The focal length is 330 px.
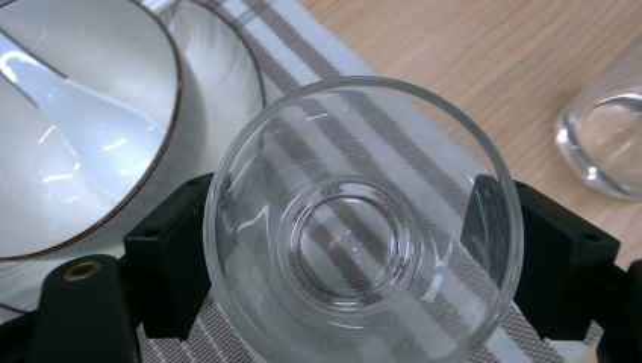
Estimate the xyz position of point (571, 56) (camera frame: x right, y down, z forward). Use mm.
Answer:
(143, -72, 186)

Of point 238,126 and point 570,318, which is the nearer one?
point 570,318

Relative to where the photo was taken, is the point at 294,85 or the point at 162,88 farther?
the point at 294,85

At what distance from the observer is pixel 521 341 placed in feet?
0.499

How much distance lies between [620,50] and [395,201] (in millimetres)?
158

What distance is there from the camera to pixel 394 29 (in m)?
0.204

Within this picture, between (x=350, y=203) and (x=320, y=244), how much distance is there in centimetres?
2.5

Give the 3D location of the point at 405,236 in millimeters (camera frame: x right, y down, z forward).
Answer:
(39, 26, 155)

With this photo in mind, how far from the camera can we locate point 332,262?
16.2 centimetres

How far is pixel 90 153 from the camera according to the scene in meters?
0.163

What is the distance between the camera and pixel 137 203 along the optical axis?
117 mm

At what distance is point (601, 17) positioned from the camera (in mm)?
190

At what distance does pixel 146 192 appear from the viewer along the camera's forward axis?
0.386 feet

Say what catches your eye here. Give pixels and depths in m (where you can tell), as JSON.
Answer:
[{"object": "clear drinking glass", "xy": [364, 227]}, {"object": "standing glasses", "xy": [604, 142]}, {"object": "white spoon", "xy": [84, 114], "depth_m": 0.160}, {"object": "plate", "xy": [220, 74], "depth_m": 0.193}, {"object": "bowl", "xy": [46, 210]}]

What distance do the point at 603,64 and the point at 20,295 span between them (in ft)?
1.090

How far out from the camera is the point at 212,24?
0.186 metres

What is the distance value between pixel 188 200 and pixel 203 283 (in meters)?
0.022
